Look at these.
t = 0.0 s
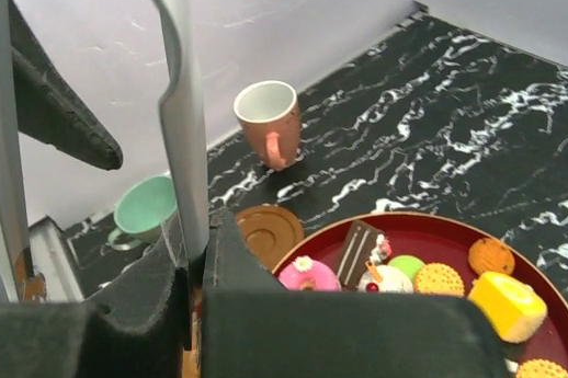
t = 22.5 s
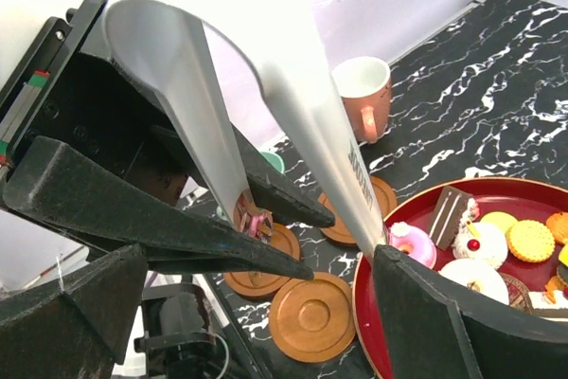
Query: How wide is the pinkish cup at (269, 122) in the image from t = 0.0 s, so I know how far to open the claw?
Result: approximately 7.6 cm
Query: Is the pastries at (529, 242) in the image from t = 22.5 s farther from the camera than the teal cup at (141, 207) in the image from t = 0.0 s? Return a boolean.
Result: false
